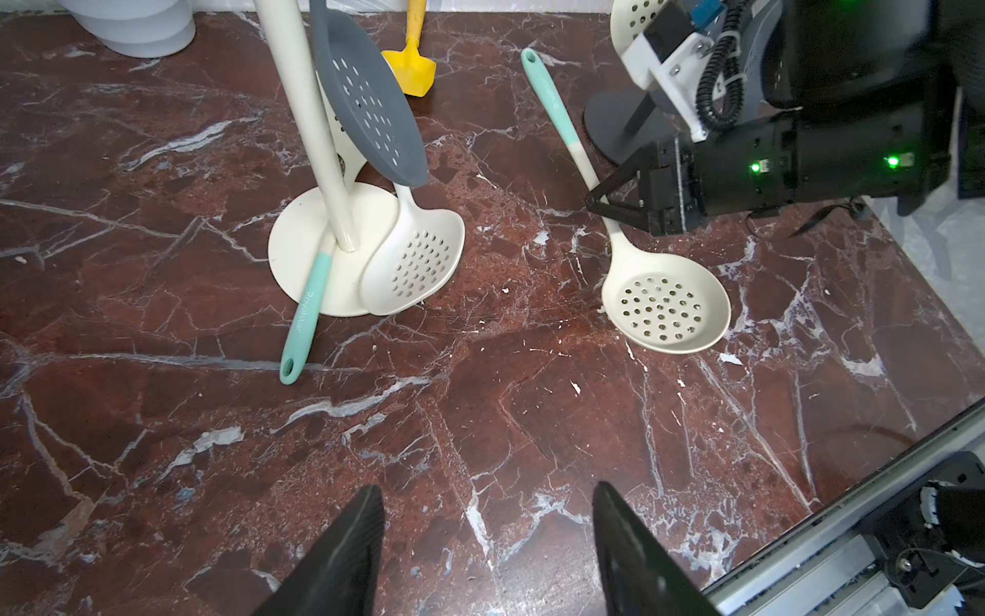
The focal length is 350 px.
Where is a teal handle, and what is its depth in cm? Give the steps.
Location: (306, 315)
Edge pixels: (285, 384), (326, 254)
Span in the image = sqrt((326 - 285)^2 + (384 - 254)^2) = 136 px
True span ≈ 11.0 cm
Distance = focal length * true span / span in the image = 350 * 11.0 / 136 = 28.3 cm
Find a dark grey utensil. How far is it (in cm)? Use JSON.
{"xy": [360, 86], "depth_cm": 21.3}
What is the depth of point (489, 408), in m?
0.310
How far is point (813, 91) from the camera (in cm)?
18.5
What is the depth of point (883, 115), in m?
0.182
